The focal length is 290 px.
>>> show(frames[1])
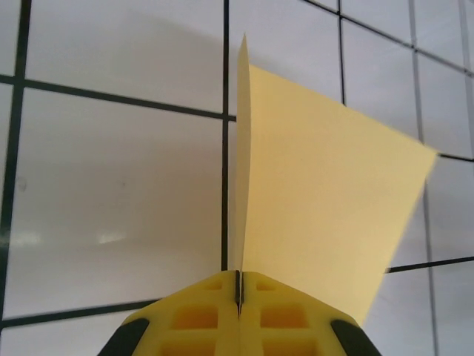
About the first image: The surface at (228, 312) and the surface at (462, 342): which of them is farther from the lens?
surface at (462, 342)
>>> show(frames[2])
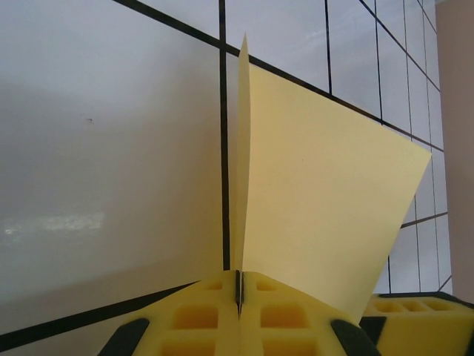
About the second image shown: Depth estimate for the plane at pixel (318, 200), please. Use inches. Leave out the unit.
4.6
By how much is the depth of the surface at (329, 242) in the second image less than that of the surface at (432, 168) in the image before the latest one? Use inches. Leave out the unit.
6.1
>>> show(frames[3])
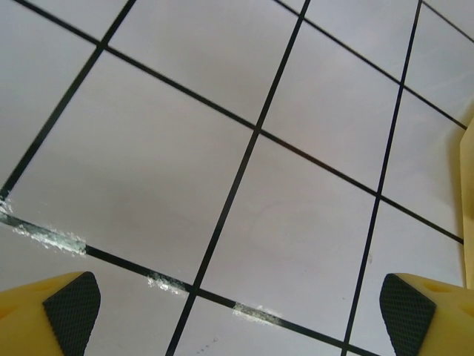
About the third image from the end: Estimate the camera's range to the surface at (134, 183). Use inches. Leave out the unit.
5.7
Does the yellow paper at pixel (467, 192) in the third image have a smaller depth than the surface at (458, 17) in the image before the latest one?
yes
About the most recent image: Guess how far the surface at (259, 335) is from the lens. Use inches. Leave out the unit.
6.2
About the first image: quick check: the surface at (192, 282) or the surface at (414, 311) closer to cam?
surface at (192, 282)
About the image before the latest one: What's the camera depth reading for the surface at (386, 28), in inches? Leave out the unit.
11.7
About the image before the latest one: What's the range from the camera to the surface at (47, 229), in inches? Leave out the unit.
3.1
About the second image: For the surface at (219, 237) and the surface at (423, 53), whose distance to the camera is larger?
surface at (423, 53)
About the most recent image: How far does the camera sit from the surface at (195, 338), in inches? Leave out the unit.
5.8
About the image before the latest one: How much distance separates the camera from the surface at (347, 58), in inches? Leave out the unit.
8.8
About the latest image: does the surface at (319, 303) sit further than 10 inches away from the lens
no
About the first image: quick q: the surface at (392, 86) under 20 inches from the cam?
yes
